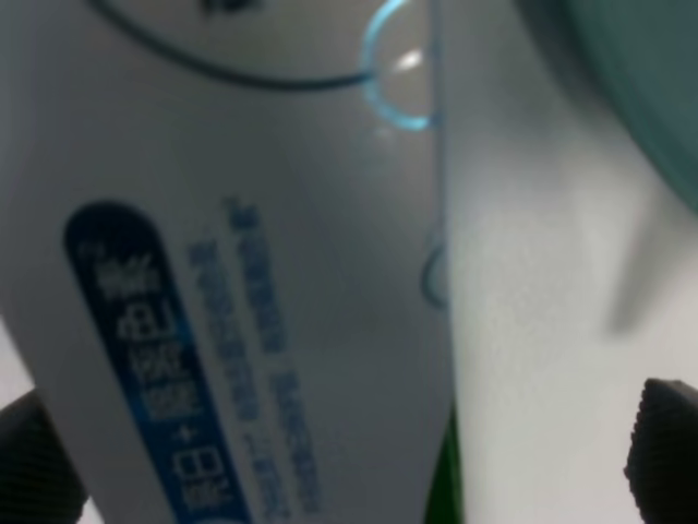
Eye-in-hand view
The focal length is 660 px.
fingers-to-plate near (644, 86) vertical offset, tool frame - Up 0.057 m.
the plate near (644, 86) forward separation from the jaw tips along the approach axis - 0.017 m.
the plate near (644, 86) lateral position vs fingertips - Right 0.048 m.
